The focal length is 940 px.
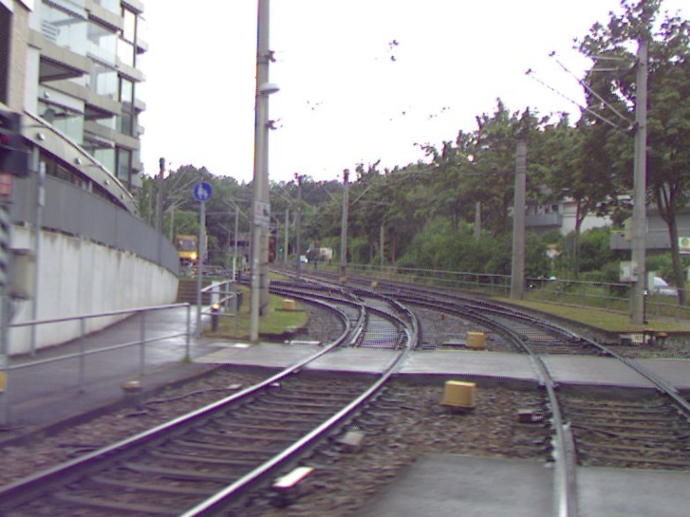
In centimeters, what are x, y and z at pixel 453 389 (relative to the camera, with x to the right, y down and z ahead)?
(125, 152, 1187)

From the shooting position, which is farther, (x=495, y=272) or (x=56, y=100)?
(x=495, y=272)

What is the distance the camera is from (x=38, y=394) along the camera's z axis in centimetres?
1054

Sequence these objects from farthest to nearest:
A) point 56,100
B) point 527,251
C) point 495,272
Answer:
point 495,272, point 527,251, point 56,100

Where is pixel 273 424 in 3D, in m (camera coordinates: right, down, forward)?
(-0.80, 1.76, 10.44)

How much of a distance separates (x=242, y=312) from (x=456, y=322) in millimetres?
6616

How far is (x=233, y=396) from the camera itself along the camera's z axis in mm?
11472

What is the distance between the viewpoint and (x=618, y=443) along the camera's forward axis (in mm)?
10284

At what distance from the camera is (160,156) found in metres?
61.2

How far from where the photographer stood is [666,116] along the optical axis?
1237 inches

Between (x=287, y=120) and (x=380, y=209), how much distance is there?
181 feet

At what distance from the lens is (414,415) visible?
11.3 metres

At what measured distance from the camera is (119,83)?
123 feet

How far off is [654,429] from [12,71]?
14.9 metres

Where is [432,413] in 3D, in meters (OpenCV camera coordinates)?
(0.96, 1.74, 11.44)

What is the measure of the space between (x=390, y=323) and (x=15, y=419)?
18.7 meters

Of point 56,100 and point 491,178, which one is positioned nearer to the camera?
point 56,100

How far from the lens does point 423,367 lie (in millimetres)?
14752

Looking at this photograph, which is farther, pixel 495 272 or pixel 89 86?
pixel 495 272

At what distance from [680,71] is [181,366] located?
24.3 metres

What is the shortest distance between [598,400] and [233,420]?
515 cm

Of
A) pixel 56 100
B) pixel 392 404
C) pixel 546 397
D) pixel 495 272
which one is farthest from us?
pixel 495 272

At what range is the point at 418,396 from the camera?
42.6 feet
